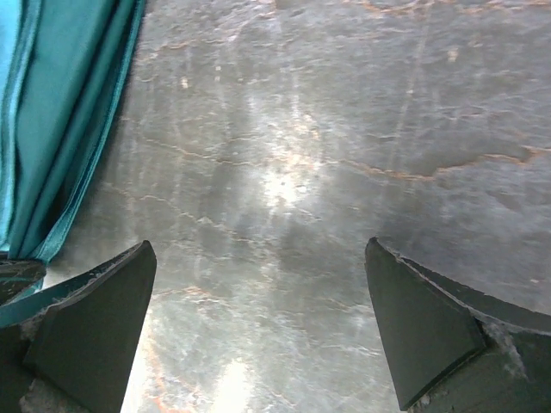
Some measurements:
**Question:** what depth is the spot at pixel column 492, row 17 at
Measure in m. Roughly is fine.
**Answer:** Looks like 0.13 metres.

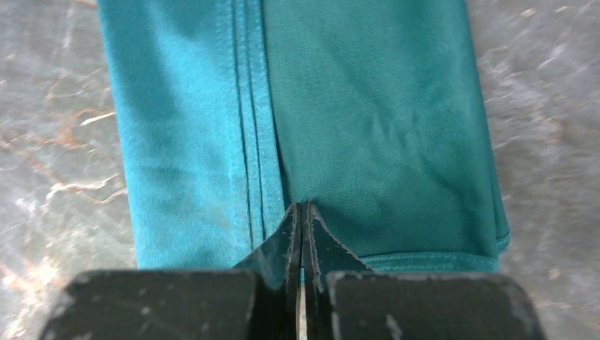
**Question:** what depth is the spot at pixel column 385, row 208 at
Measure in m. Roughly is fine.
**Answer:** Looks like 0.14 metres.

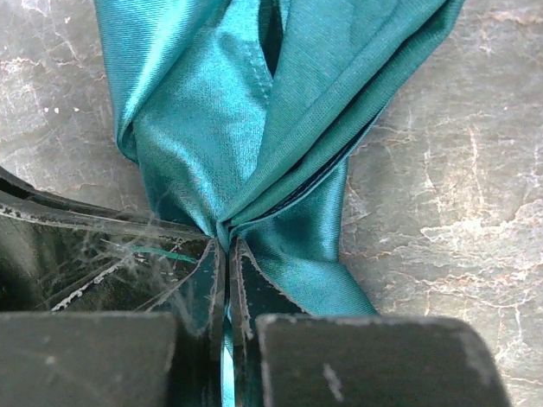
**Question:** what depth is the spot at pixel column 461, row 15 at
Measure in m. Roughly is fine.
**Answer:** Looks like 0.13 metres.

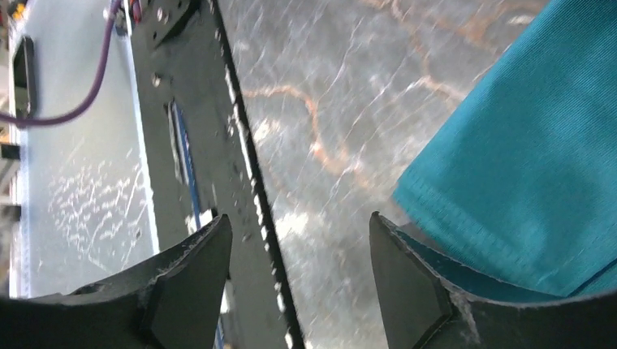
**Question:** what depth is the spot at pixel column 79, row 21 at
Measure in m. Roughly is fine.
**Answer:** Looks like 0.45 metres.

